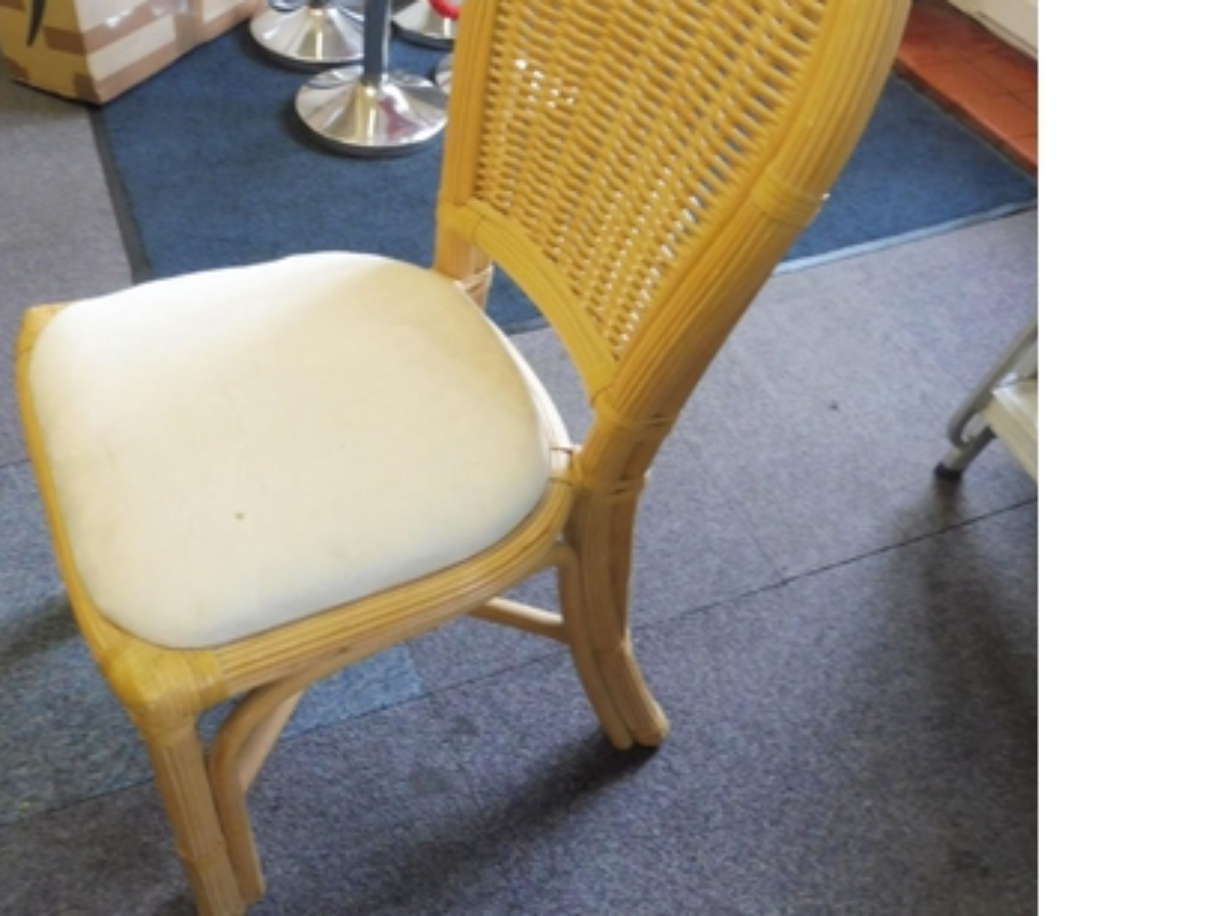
<question>Estimate the real-world distance between the rattan chair seen at (565, 180) and the cream upholstered seat cushion seen at (281, 440). In centimeters, please.</question>
<answer>Approximately 31 cm</answer>
<question>the depth at the cream upholstered seat cushion (centimeters)?</question>
<answer>Approximately 102 cm</answer>
<question>length the cream upholstered seat cushion please
In centimeters, please.</question>
<answer>Approximately 39 cm</answer>
<question>distance from camera to the rattan chair (centimeters)?</question>
<answer>Approximately 107 cm</answer>
